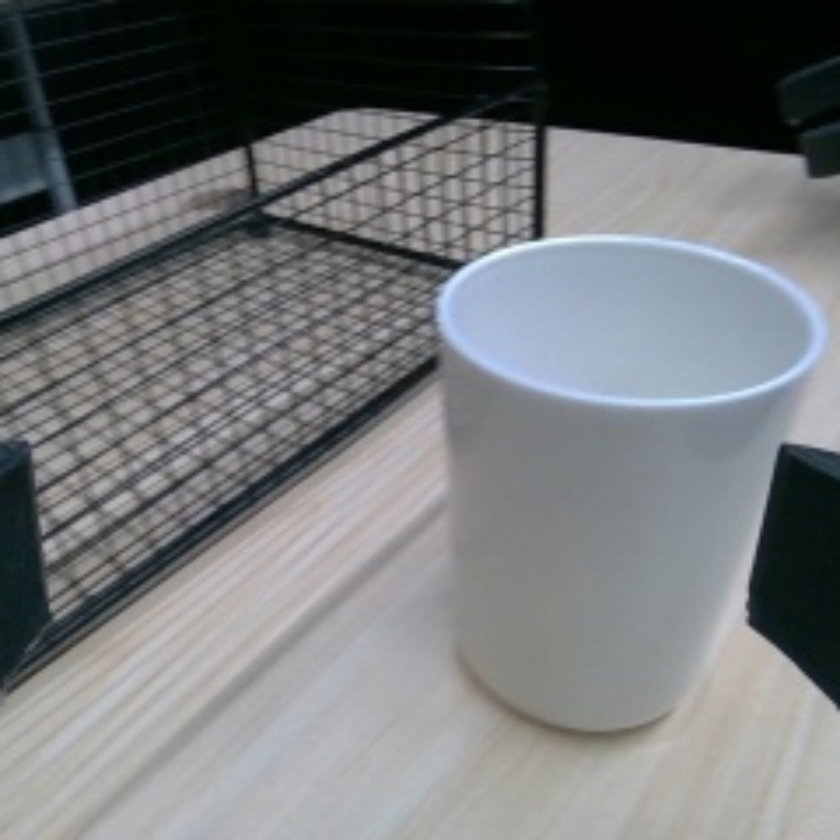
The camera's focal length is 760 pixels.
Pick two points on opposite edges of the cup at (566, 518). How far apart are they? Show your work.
Actual span: about 11.8 cm
Endpoints: (505, 704), (658, 239)
Apparent span = sqrt((658 - 505)^2 + (704 - 239)^2) = 490 px
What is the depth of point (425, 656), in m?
0.211
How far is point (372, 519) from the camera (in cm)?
25.8
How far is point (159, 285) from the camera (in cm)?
42.9
